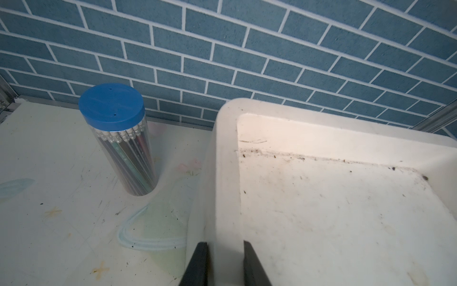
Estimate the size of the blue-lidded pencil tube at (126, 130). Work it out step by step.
Actual span ≈ 19.6 cm
Opposite edges: (100, 85), (156, 183)
Apparent span = √((156 − 100)² + (183 − 85)²) = 113 px
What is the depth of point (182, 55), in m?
0.346
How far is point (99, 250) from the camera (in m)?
0.274
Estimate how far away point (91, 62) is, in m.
0.358
